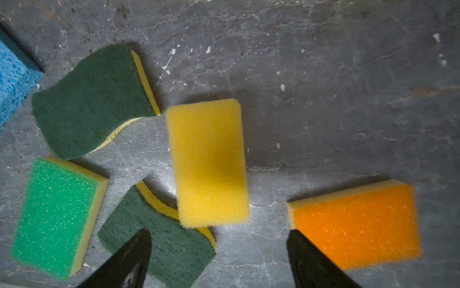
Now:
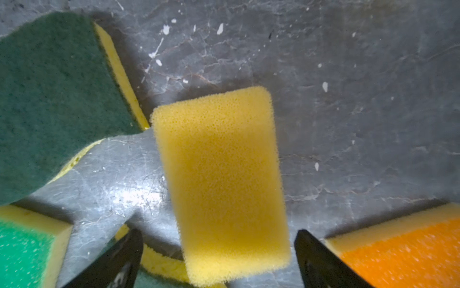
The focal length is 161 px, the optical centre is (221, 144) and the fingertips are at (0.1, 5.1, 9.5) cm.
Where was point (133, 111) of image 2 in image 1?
[150, 102]
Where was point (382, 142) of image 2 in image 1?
[328, 128]
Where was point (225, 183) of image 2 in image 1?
[208, 159]
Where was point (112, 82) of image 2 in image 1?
[139, 84]
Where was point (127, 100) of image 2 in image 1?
[147, 95]
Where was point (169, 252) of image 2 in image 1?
[171, 204]
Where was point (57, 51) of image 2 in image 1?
[110, 66]
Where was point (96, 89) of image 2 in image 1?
[130, 88]
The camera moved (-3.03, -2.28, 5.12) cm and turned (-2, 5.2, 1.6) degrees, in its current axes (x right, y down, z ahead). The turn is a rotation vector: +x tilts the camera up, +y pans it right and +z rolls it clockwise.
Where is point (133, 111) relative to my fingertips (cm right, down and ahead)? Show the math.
Match in image 1: (150, 102)
Lens distortion: small, but non-square pixels can throw off triangulation
Estimated depth ~ 9.9 cm
Right of the camera = (x - centre x) * depth / focal length = (133 - 221) * 9.9 / 161 = -5.4 cm
Down from the camera = (y - centre y) * depth / focal length = (111 - 144) * 9.9 / 161 = -2.0 cm
Offset = (right, down, depth) - fingertips = (-5.4, -2.0, 9.9) - (0.1, 5.1, 9.5) = (-5.5, -7.1, 0.4) cm
Would the fingertips close on that exact spot? no
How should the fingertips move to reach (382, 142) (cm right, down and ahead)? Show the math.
Match in image 1: (328, 128)
Lens distortion: small
With the camera's turn undone = (328, 128) rotated by (2, -5.2, -1.6) degrees = (308, 121)
Shift in x = 308 - 382 = -74 px
Pixels from centre = 308 - 221 = 87 px
Depth = (focal length * move right - pixels from centre * move ahead) / shift = (161 * (-3.03) - 87 * 5.12) / (-74) = (-487.83 - 445.44) / (-74) = -933.27 / (-74) = 12.6 cm
Right of the camera = (x - centre x) * depth / focal length = (382 - 221) * 12.6 / 161 = 12.6 cm
Down from the camera = (y - centre y) * depth / focal length = (142 - 144) * 12.6 / 161 = -0.2 cm
Offset = (right, down, depth) - fingertips = (12.6, -0.2, 12.6) - (0.1, 5.1, 9.5) = (12.5, -5.3, 3.1) cm
Would the fingertips close on that exact spot? no
